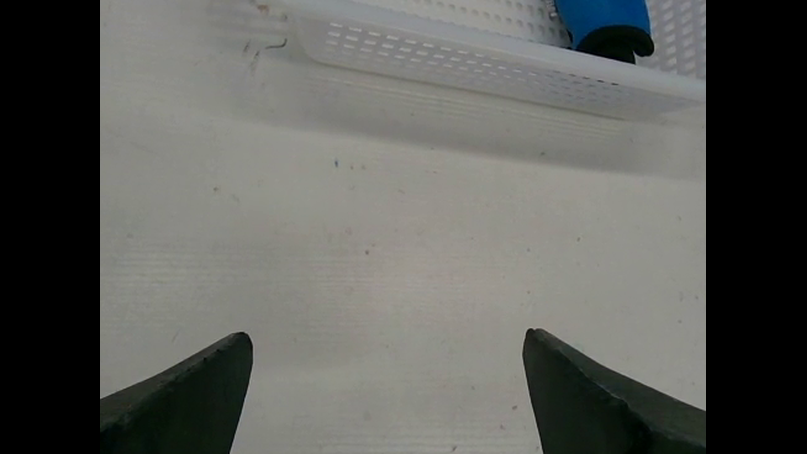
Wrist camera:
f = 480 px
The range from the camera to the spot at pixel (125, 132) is 29.6cm.
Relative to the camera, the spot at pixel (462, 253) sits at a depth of 33.3cm.
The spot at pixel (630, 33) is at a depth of 34.0cm.
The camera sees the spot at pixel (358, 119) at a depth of 33.6cm.
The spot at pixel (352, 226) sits 31.8cm from the camera.
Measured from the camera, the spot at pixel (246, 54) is 32.6cm away.
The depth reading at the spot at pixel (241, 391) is 13.5cm.
